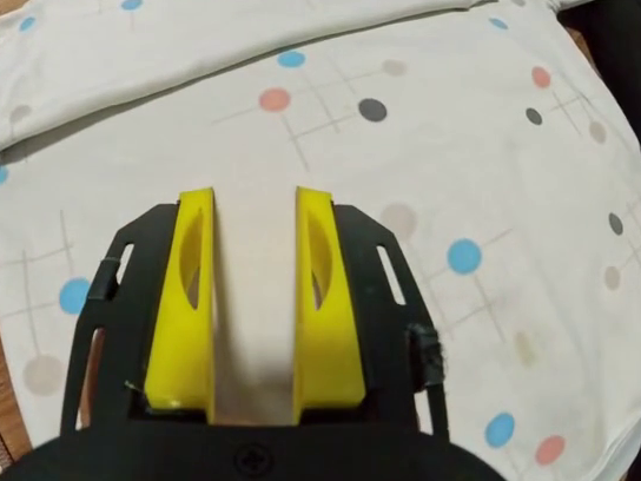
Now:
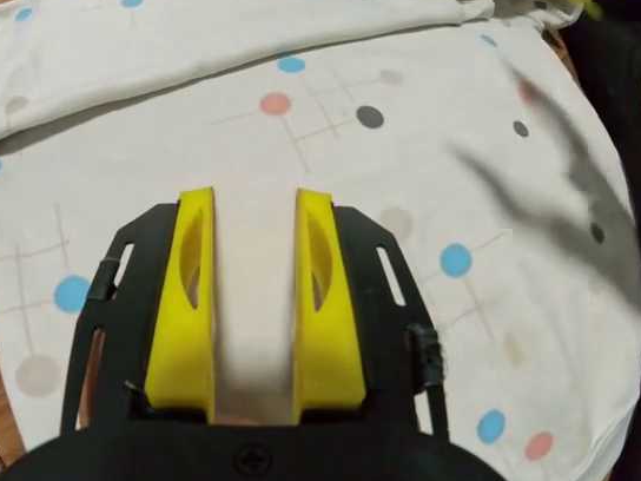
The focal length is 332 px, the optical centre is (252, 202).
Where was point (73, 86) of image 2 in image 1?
[74, 92]
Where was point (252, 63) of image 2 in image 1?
[252, 59]
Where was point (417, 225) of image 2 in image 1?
[422, 222]
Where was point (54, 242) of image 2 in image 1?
[59, 246]
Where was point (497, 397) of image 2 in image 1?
[507, 399]
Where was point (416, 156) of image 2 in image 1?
[422, 148]
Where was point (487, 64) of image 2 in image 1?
[496, 49]
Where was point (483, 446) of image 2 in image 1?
[490, 449]
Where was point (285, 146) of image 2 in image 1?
[285, 143]
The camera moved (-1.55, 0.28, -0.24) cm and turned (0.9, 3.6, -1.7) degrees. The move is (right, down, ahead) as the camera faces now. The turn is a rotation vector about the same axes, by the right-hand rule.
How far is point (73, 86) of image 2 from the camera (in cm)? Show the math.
In image 1: (74, 92)
Lens distortion: too large to triangulate
Depth by eye ≈ 26.1 cm
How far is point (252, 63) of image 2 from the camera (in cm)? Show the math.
In image 1: (252, 59)
Lens distortion: too large to triangulate
Depth by eye ≈ 30.6 cm
